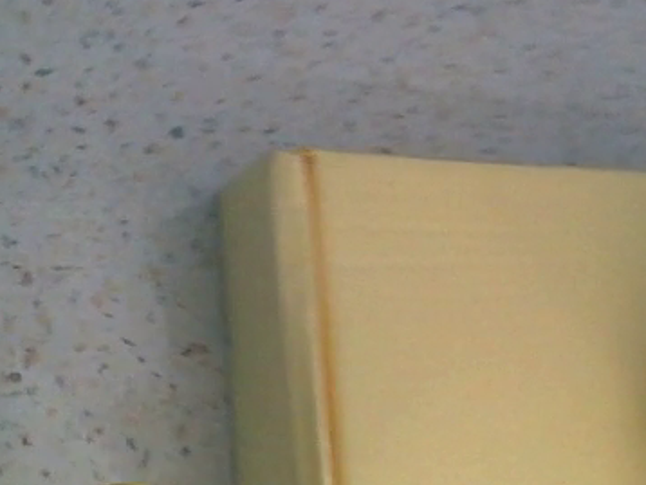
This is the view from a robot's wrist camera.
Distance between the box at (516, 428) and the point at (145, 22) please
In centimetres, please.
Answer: 12.7 cm
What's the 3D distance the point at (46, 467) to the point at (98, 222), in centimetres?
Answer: 5.3 cm
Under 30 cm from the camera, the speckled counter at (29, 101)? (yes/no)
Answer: Yes
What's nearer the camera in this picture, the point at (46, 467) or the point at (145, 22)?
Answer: The point at (46, 467)
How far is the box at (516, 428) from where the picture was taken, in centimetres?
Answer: 15.0 cm
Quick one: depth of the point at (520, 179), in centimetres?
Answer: 16.4 cm
